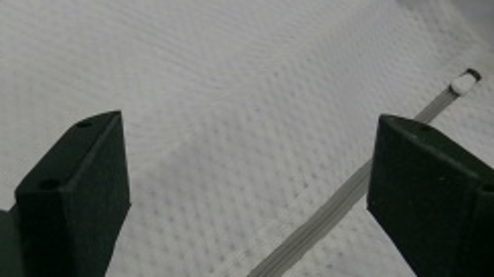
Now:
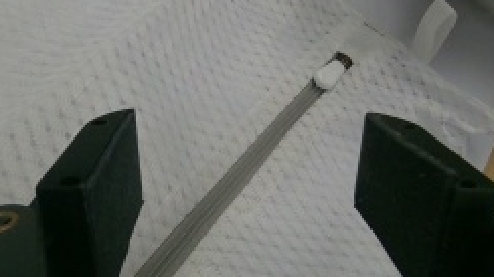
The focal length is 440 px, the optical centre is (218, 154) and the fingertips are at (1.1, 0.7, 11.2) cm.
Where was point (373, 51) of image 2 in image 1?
out of view
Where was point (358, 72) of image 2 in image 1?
[486, 84]
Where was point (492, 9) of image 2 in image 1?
out of view
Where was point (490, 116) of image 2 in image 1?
out of view
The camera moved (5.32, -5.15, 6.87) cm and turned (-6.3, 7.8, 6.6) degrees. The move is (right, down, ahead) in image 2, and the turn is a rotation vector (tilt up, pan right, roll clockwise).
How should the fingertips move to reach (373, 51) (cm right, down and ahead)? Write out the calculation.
Match in image 1: out of view, so can't triangulate
Estimated depth ≈ 23.1 cm
Right of the camera = (x - centre x) × depth / focal length = (373 - 218) × 23.1 / 440 = 8.1 cm
Down from the camera = (y - centre y) × depth / focal length = (51 - 154) × 23.1 / 440 = -5.4 cm
Offset = (right, down, depth) - fingertips = (8.1, -5.4, 23.1) - (1.1, 0.7, 11.2) = (7.0, -6.1, 11.9) cm
If I closed now, would that point be between the fingertips? no
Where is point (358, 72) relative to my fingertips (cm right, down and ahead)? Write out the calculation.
Match in image 1: (486, 84)
Lens distortion: small
Corrected for the turn = (486, 84) rotated by (6.3, -7.8, -6.6) degrees = (404, 14)
Shift in y = 14 - 72 = -58 px
Pixels from centre = 14 - 154 = -140 px
Depth = (focal length × move down - pixels from centre × move ahead) / shift = (440 × (-5.15) - (-140) × 6.87) / (-58) = (-2266 - (-961.8)) / (-58) = -1304.2 / (-58) = 22.5 cm
Right of the camera = (x - centre x) × depth / focal length = (358 - 218) × 22.5 / 440 = 7.2 cm
Down from the camera = (y - centre y) × depth / focal length = (72 - 154) × 22.5 / 440 = -4.2 cm
Offset = (right, down, depth) - fingertips = (7.2, -4.2, 22.5) - (1.1, 0.7, 11.2) = (6.1, -4.9, 11.3) cm
If I closed now, would that point be between the fingertips? no
